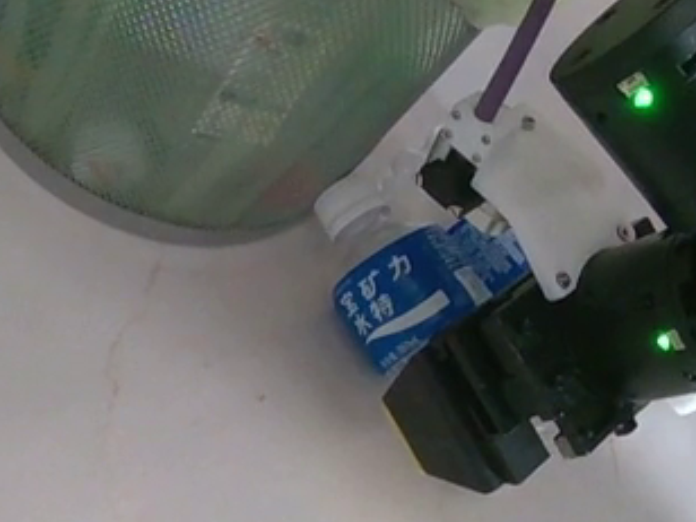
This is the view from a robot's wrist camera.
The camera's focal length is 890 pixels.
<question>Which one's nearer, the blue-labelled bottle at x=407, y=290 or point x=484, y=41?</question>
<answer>The blue-labelled bottle at x=407, y=290</answer>
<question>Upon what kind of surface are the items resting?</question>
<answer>The items are resting on a pale, off-white surface with faint marks.</answer>
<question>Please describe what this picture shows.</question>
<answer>A black and white robotic gripper with green indicator lights is positioned at a bottle with a blue label and a white cap, beside a rounded, grey-rimmed object with a greenish mesh surface.</answer>
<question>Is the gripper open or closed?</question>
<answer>The gripper appears to be at least partly open, with the bottle between its jaws.</answer>
